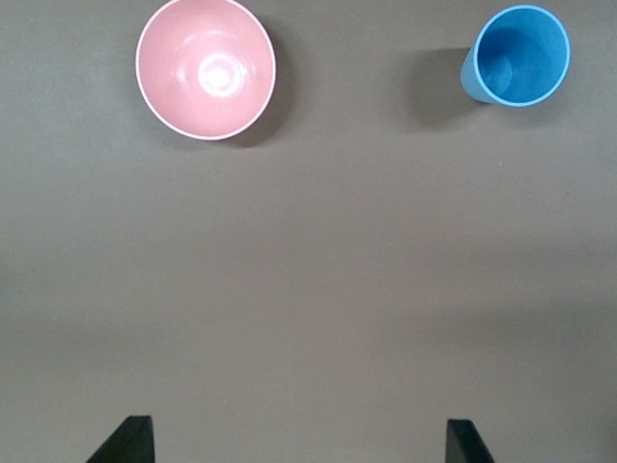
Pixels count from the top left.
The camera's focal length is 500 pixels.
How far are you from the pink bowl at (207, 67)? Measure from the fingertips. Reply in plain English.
The pink bowl at (207, 67) lies roughly 17.7 in from the fingertips.
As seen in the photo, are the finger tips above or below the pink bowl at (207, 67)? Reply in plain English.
In the photo, the finger tips are below the pink bowl at (207, 67).
